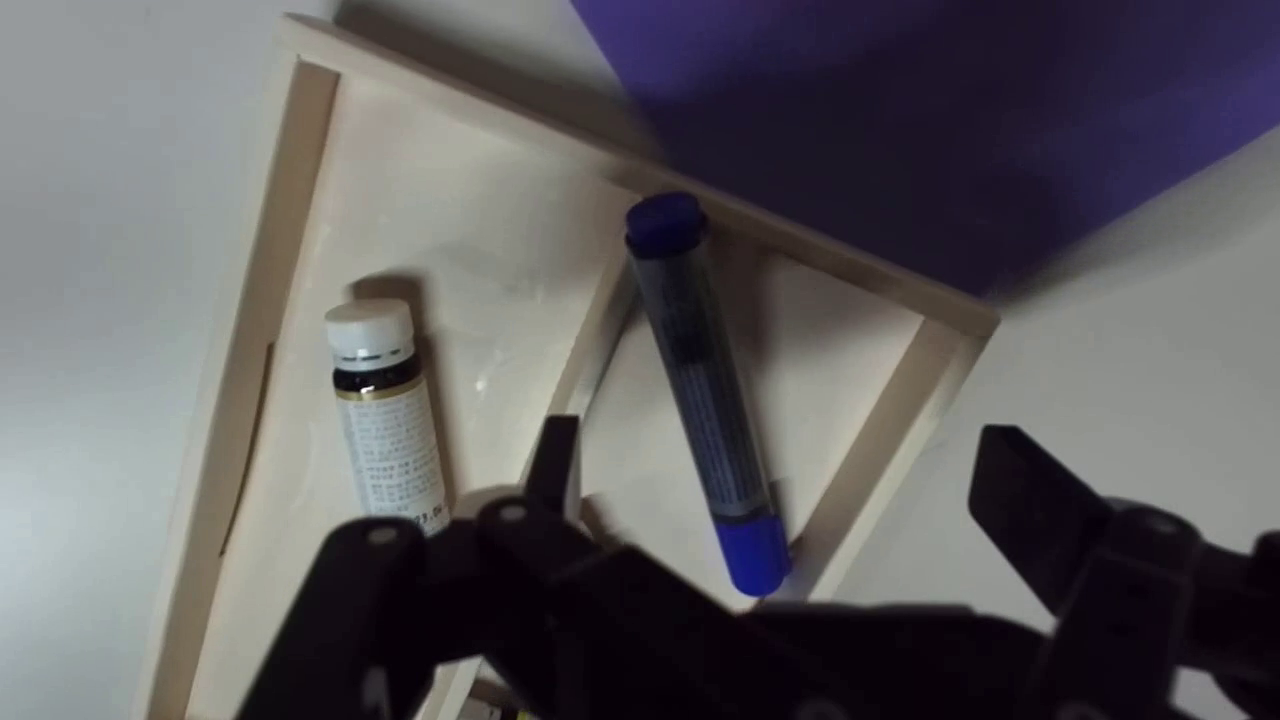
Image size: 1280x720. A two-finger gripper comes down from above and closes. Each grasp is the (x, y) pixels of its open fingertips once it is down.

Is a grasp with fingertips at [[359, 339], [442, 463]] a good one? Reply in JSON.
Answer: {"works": false, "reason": "too_narrow"}

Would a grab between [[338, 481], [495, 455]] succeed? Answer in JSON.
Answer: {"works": true}

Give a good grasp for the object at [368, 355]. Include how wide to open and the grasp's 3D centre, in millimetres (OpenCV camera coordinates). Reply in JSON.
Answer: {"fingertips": [[327, 409], [477, 397]], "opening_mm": 44, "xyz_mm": [-70, 12, 213]}

